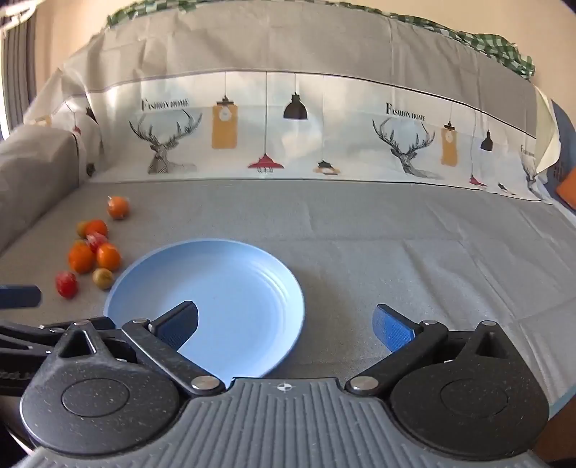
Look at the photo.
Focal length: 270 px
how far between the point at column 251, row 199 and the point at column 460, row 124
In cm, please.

63.4 centimetres.

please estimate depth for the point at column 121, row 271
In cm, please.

29.7 centimetres.

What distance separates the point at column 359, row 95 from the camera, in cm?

57.1 centimetres.

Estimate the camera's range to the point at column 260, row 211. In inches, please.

16.9 inches.

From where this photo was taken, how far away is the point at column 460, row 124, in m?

0.598 metres.

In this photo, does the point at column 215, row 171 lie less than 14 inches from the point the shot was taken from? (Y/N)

N.

